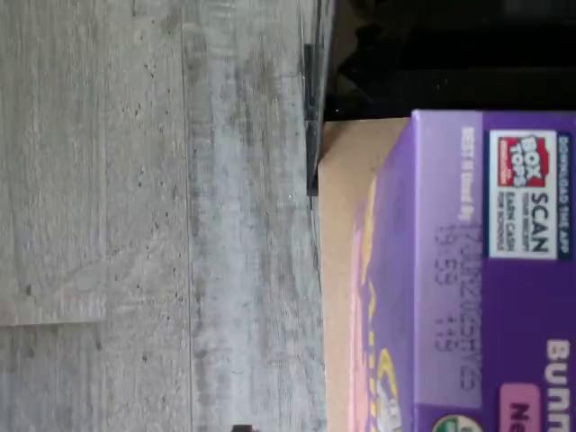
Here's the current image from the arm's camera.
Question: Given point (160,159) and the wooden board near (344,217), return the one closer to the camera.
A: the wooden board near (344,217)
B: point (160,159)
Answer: A

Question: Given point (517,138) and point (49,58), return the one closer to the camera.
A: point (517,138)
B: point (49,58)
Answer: A

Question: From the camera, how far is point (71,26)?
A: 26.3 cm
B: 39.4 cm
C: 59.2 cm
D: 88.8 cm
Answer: B

